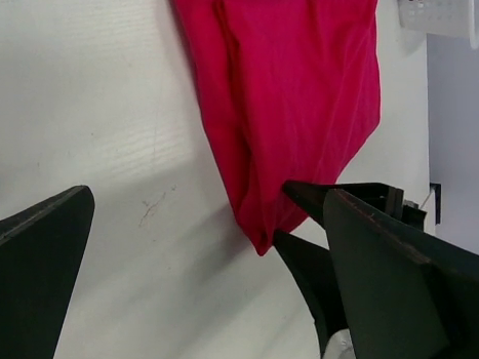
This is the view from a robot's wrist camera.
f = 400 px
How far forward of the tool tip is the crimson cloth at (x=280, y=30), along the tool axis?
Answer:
Around 18.0 cm
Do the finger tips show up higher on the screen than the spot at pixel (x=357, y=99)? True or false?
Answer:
False
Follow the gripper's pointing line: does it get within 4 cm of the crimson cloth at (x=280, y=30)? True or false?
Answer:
False
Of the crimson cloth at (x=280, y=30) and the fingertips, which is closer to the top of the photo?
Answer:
The crimson cloth at (x=280, y=30)
